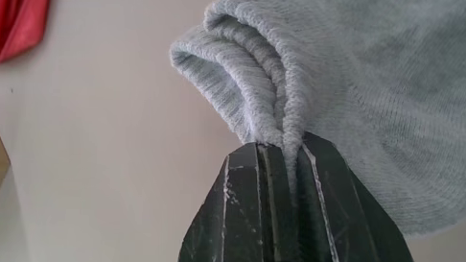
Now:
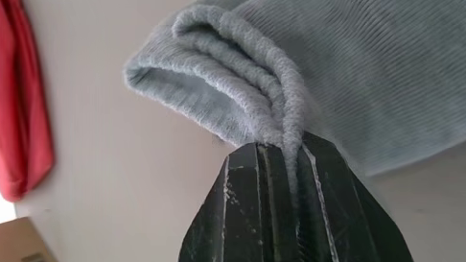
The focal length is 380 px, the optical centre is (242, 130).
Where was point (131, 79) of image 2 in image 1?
moved
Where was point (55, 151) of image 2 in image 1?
[46, 28]
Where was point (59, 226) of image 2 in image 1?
[22, 110]
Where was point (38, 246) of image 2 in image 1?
out of view
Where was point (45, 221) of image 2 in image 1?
[4, 101]
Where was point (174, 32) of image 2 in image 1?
moved
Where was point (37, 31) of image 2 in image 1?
out of view
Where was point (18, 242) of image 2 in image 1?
out of view
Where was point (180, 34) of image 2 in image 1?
moved
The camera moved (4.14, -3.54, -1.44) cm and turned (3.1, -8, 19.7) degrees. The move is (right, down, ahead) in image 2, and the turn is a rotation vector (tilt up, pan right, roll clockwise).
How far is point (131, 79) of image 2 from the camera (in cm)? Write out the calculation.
In image 1: it moved, so can't triangulate
Estimated depth ≈ 11.8 cm
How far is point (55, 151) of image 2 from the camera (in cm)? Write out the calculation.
In image 1: (46, 28)
Lens distortion: small
Corrected for the turn = (46, 28) rotated by (-3.1, 8, -19.7) degrees = (92, 113)
Parallax in y = 113 - 151 = -38 px
Pixels from centre = 113 - 130 = -17 px
Depth = (focal length × move down - pixels from centre × move ahead) / parallax = (380 × (-3.54) - (-17) × (-1.44)) / (-38) = (-1345.2 - 24.48) / (-38) = -1369.68 / (-38) = 36.0 cm
